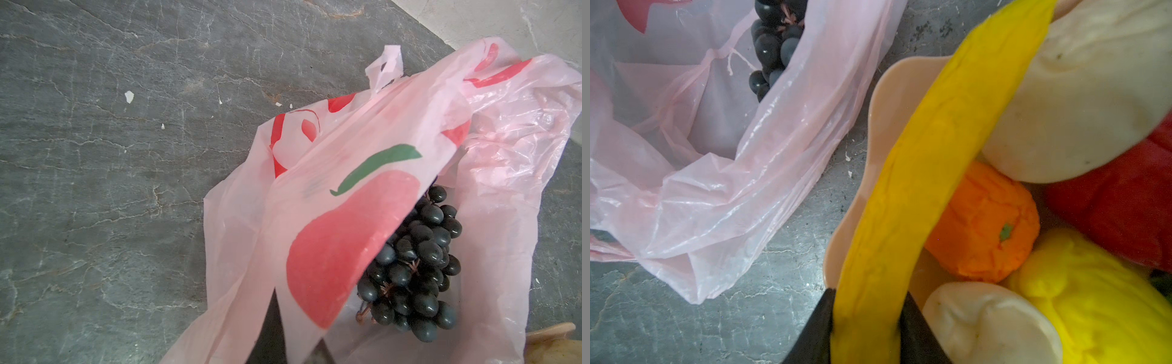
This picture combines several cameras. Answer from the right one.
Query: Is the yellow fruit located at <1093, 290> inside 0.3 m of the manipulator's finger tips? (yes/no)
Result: yes
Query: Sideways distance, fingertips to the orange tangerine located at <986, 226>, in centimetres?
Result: Looks like 5.8 cm to the right.
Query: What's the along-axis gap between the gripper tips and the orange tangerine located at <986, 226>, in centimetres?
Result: Still 1.7 cm.
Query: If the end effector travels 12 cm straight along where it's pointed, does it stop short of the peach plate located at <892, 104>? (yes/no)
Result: no
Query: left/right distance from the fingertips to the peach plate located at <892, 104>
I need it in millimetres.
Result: Maybe 14 mm to the right.
